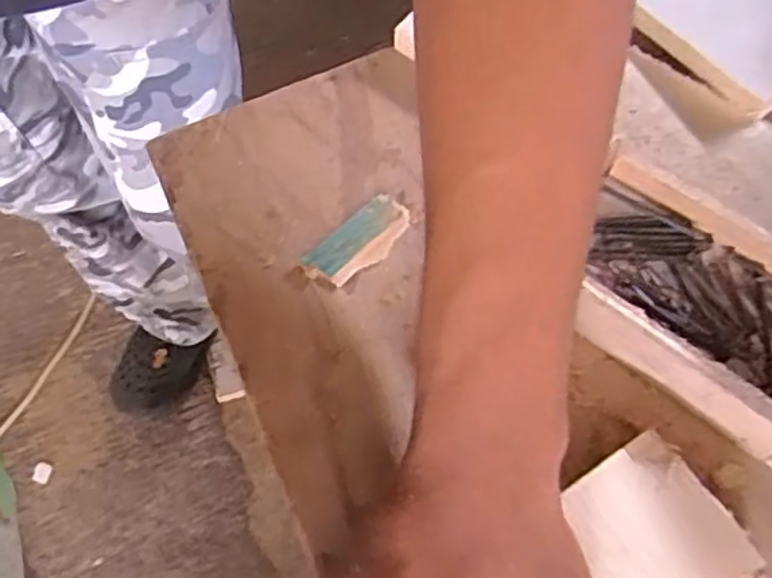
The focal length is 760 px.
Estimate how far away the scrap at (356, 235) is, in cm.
38.7
